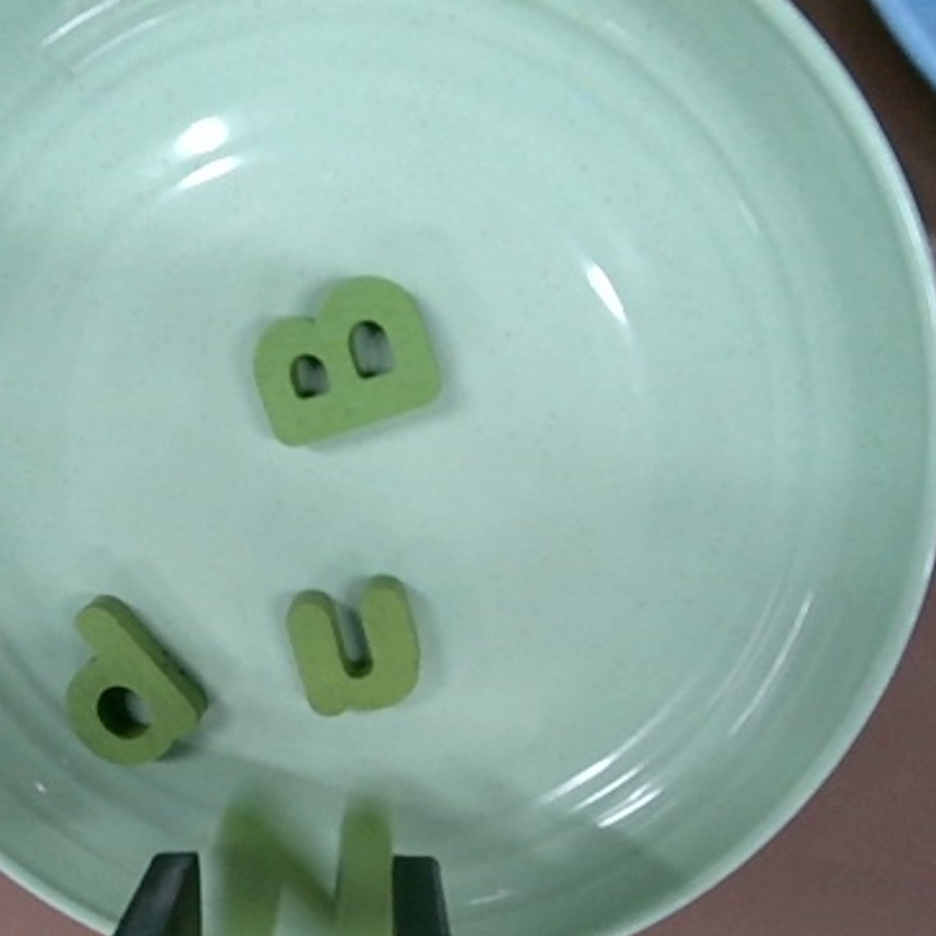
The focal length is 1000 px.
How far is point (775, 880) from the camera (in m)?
0.206
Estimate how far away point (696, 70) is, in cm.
15.0
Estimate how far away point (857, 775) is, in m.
0.197
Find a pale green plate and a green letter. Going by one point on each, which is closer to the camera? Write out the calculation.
Pale green plate: pixel (116, 157), depth ≈ 17.3 cm
Green letter: pixel (132, 701), depth ≈ 20.4 cm
Compare the depths: 17.3 < 20.4
Answer: pale green plate
